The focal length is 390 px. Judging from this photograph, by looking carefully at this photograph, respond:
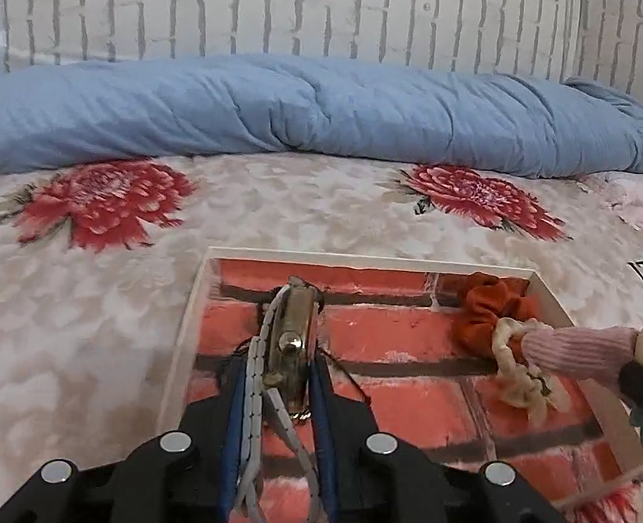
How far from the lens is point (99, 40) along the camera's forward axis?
77.4cm

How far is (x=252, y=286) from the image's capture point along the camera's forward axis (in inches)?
13.30

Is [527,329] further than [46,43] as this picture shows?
No

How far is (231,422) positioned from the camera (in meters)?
0.08

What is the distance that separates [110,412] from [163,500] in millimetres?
193

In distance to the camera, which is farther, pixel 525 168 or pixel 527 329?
pixel 525 168

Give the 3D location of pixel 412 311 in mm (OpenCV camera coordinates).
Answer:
(81, 44, 341)

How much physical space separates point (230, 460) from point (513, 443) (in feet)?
0.79

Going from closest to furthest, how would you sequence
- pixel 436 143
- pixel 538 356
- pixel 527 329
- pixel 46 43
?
pixel 538 356
pixel 527 329
pixel 436 143
pixel 46 43

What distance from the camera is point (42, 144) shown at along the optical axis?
0.50 meters

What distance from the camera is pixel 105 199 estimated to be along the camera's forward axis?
44.4 cm

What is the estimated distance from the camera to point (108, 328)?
26.9 cm

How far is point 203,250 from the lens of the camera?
38.2 cm

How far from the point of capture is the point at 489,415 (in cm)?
25.1

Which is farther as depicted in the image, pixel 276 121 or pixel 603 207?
pixel 603 207

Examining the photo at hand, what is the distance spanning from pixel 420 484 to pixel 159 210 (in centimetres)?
45.3

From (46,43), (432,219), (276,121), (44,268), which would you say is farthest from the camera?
(46,43)

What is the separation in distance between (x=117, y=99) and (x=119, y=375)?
1.632ft

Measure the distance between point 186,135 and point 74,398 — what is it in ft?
1.55

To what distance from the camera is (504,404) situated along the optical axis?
26.0cm

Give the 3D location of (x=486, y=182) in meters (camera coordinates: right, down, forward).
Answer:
(0.311, -0.147, 0.675)

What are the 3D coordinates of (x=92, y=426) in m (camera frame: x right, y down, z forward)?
(-0.140, 0.103, 0.196)

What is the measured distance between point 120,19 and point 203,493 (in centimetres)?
107.7
